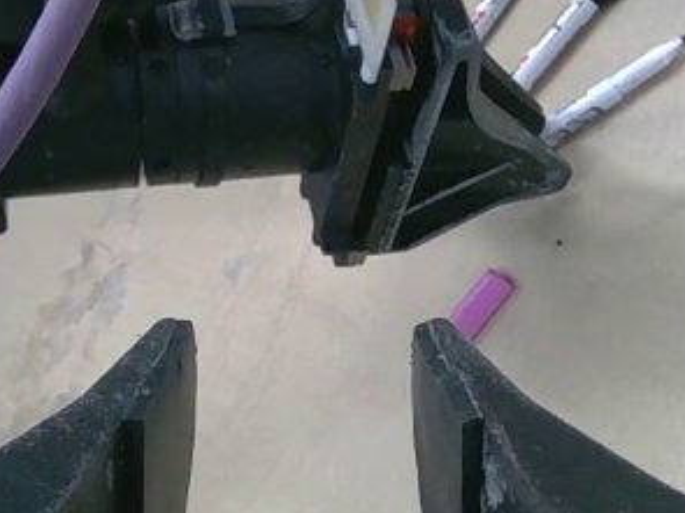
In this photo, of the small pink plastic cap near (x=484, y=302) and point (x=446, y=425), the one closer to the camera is point (x=446, y=425).
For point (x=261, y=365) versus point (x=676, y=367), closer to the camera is point (x=676, y=367).
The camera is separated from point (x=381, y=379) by 41.8 centimetres.
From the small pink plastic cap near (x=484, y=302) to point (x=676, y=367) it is 8.1 centimetres.
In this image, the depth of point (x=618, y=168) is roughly 37.1 centimetres.
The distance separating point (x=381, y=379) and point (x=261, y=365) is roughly 7.8 centimetres.
